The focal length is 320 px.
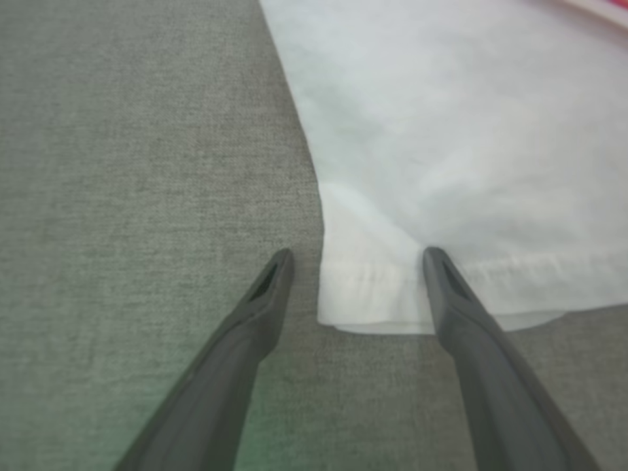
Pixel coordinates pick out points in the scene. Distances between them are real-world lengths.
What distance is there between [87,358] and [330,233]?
0.082 m

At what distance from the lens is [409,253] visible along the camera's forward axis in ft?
0.344

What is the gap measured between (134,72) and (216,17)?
0.050 metres

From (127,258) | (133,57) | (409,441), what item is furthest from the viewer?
(133,57)

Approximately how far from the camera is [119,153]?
12.5 centimetres

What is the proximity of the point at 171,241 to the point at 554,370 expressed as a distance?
0.437 ft

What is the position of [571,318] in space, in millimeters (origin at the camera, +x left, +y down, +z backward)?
(-90, 29, -98)

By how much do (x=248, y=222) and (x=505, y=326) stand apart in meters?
0.095

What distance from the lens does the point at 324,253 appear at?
0.107m

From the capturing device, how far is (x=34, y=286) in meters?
0.106

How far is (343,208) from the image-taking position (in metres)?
0.114

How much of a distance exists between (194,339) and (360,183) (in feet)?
0.246

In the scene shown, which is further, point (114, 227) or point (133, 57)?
point (133, 57)

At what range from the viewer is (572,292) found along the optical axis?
9.7 cm

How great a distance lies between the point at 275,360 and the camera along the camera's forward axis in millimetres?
95

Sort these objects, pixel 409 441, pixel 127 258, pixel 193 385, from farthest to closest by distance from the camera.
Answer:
pixel 127 258 → pixel 409 441 → pixel 193 385

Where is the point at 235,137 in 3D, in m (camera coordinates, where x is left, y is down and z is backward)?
(0.029, -0.037, -0.126)

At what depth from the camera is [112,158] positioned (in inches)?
4.87

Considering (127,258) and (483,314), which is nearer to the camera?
(483,314)

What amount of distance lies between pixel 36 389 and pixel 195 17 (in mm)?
164

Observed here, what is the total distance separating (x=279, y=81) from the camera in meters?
0.139

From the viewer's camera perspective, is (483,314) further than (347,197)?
No

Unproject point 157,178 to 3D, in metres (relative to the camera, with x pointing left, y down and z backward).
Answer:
(0.054, -0.020, -0.119)
